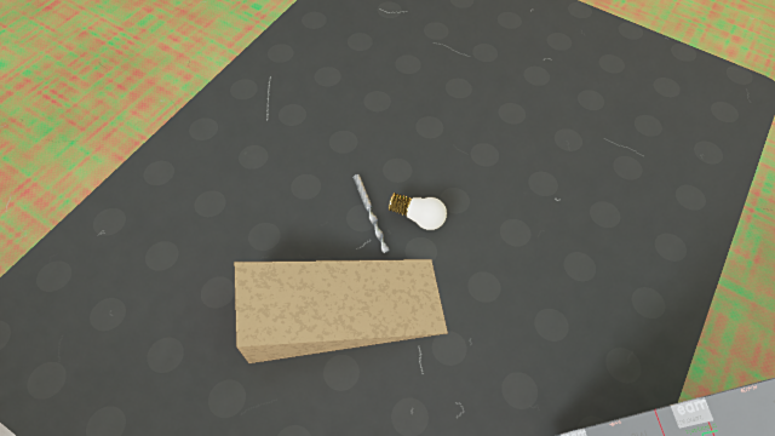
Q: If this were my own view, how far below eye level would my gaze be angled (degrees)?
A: roughly 61°
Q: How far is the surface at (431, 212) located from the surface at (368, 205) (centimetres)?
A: roughly 4.1 centimeters
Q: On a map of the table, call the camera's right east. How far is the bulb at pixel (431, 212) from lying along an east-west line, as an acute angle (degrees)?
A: roughly 19°
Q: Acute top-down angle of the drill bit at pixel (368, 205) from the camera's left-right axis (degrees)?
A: roughly 70°
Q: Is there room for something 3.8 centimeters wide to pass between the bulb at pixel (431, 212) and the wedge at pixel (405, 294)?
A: no
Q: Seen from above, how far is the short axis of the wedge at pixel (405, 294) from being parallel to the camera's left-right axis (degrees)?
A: roughly 78°
